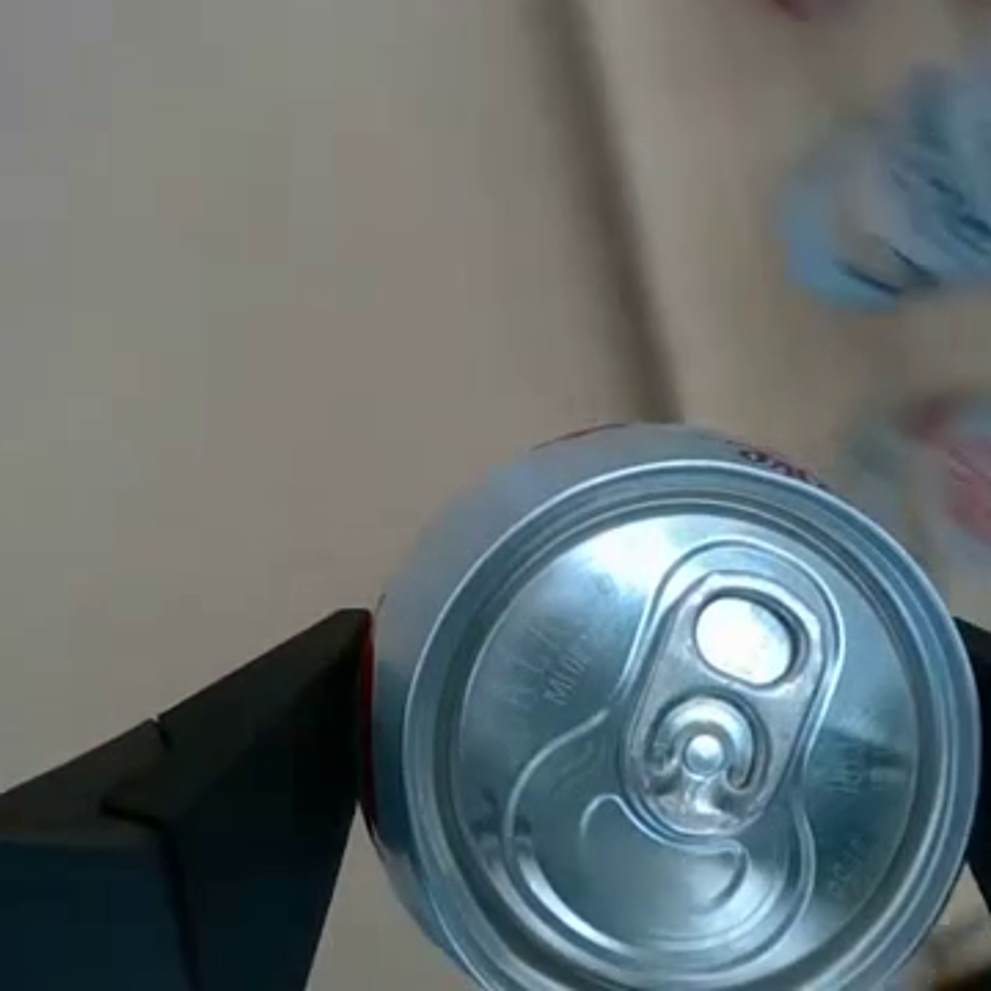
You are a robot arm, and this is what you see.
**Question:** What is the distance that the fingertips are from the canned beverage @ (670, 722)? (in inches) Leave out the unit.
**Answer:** 1.0

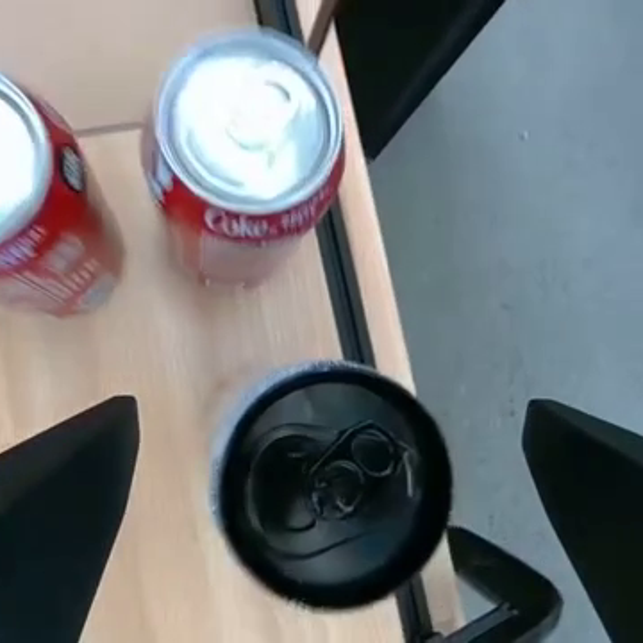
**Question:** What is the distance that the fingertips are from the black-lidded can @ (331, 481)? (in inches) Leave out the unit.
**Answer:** 0.7

